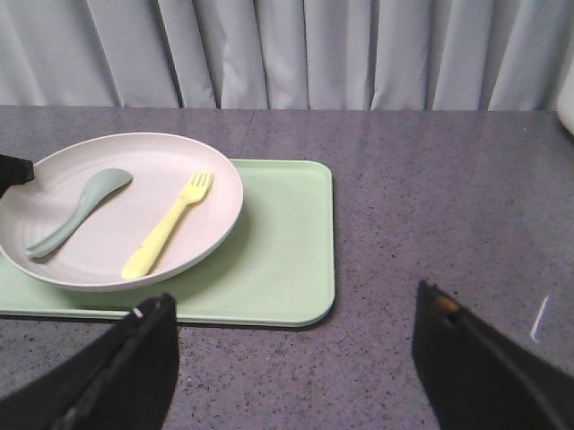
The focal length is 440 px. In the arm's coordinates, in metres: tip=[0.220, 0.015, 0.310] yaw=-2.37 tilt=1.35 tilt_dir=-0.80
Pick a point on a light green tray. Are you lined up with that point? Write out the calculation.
Light green tray: at (270, 277)
Where the gripper would land if it went straight down: below the image
Error right in the image ~ -0.026 m
Error up in the image ~ 0.228 m
Image right, in the arm's axes = (cos(yaw), sin(yaw)) = (cos(-2.37), sin(-2.37)) = (-0.717, -0.697)
Image up, in the arm's axes = (-sin(yaw), cos(yaw)) = (0.697, -0.717)
Move = error right * image right + error up * image up = -0.026 * (-0.717, -0.697) + 0.228 * (0.697, -0.717) = (0.178, -0.145) m
Target = tip + move = (0.220, 0.015) + (0.178, -0.145) = (0.398, -0.130) m
Length of the move = sqrt(0.178**2 + (-0.145)**2) = 0.230 m
Lined up (within 0.02 m)? 0.230 >= 0.02, so no
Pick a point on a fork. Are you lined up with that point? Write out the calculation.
Fork: at (195, 188)
Where the gripper would land if it went straight down: below the image
Error right in the image ~ -0.115 m
Error up in the image ~ 0.365 m
Image right, in the arm's axes = (cos(yaw), sin(yaw)) = (cos(-2.37), sin(-2.37)) = (-0.717, -0.697)
Image up, in the arm's axes = (-sin(yaw), cos(yaw)) = (0.697, -0.717)
Move = error right * image right + error up * image up = -0.115 * (-0.717, -0.697) + 0.365 * (0.697, -0.717) = (0.337, -0.182) m
Target = tip + move = (0.220, 0.015) + (0.337, -0.182) = (0.557, -0.167) m
Length of the move = sqrt(0.337**2 + (-0.182)**2) = 0.383 m
Lined up (within 0.02 m)? 0.383 >= 0.02, so no
